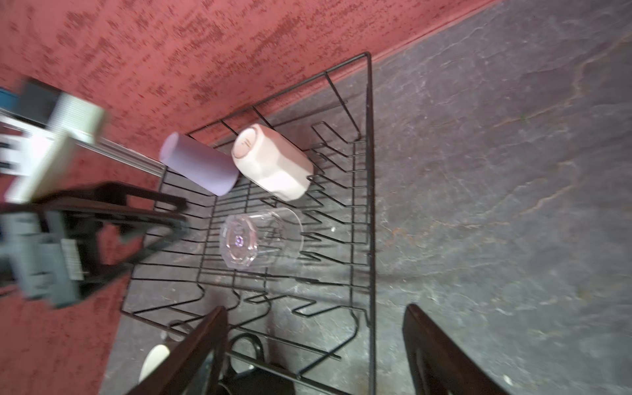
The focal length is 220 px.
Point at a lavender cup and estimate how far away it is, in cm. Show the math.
Pixel: (198, 164)
Edges: (189, 179), (208, 146)
Size in pixels = √((208 − 189)² + (179 − 146)²) = 38 px
Physical size ≈ 7.0 cm
Depth = focal length × physical size / size in pixels = 220 × 7.0 / 38 = 40.5 cm
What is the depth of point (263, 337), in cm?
35.5
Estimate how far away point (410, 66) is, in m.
0.368
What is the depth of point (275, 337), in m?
0.344
